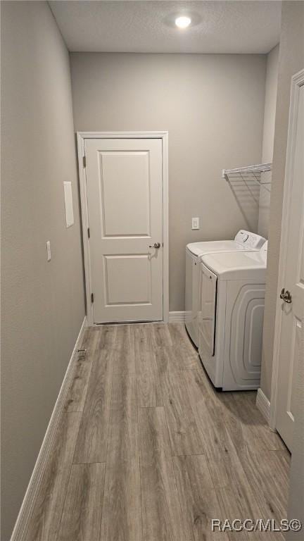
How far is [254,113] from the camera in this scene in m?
3.57

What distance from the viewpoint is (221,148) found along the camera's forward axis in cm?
362

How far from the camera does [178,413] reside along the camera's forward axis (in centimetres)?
236

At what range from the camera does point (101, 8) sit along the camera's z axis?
8.16 feet

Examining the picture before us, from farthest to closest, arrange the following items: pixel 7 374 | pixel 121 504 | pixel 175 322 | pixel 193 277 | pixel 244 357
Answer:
pixel 175 322 → pixel 193 277 → pixel 244 357 → pixel 121 504 → pixel 7 374

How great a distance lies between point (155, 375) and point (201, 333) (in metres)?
0.51

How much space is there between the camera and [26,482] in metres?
1.61

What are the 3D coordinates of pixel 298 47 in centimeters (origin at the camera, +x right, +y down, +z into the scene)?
(71, -108, 176)

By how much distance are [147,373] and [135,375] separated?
10cm

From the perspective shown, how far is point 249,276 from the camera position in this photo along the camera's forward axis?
96.5 inches

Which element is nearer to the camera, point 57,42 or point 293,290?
point 293,290

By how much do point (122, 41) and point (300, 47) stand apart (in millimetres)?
1854

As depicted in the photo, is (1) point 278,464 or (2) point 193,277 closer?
(1) point 278,464

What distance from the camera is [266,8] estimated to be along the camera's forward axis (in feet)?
8.22

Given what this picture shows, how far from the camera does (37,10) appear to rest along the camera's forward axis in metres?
2.09

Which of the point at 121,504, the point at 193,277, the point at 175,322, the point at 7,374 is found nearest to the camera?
the point at 7,374

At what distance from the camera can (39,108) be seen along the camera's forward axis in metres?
2.08

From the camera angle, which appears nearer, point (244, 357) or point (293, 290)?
point (293, 290)

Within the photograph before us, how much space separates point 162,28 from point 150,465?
3047 millimetres

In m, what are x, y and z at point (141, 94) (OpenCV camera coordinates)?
(-0.10, -1.68, 3.45)

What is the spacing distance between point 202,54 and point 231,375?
290 cm

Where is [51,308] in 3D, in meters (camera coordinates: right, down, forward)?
(-0.62, 0.24, 2.24)

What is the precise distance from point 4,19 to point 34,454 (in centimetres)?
194
